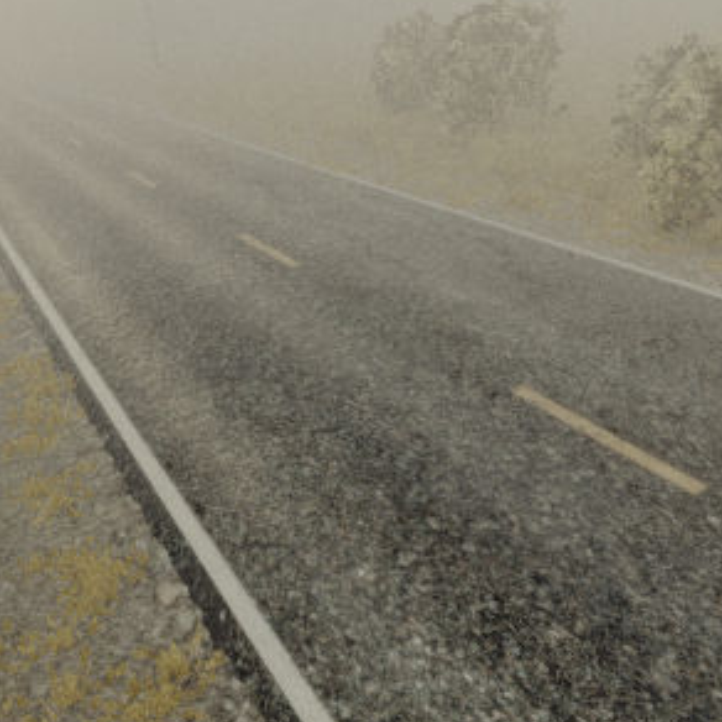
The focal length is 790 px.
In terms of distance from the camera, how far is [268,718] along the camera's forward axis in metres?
5.60

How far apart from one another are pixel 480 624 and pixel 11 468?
553cm

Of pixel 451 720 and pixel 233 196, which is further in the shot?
pixel 233 196

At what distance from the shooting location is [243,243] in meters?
13.8

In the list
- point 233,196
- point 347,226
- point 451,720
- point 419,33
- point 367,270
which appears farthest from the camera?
point 419,33

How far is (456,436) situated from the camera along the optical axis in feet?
25.9

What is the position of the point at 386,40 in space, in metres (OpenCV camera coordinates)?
(0.78, -9.92, 23.40)

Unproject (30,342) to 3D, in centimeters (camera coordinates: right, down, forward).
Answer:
(-494, -33, 1166)

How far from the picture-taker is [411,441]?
7.92 meters

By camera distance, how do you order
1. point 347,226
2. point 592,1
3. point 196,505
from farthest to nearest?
point 592,1 > point 347,226 > point 196,505

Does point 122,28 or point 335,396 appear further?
point 122,28

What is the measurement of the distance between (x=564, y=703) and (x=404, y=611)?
129 cm

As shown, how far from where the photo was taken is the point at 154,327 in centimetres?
1114

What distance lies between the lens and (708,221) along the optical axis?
40.0 ft

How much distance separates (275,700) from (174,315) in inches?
269

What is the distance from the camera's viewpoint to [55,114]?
3112 centimetres

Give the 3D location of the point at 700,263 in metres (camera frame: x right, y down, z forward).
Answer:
(4.96, -1.50, 11.69)

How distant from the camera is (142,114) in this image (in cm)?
2920

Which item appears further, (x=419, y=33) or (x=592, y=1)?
(x=592, y=1)

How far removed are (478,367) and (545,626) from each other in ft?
12.1

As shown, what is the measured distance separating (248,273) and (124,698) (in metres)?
7.62
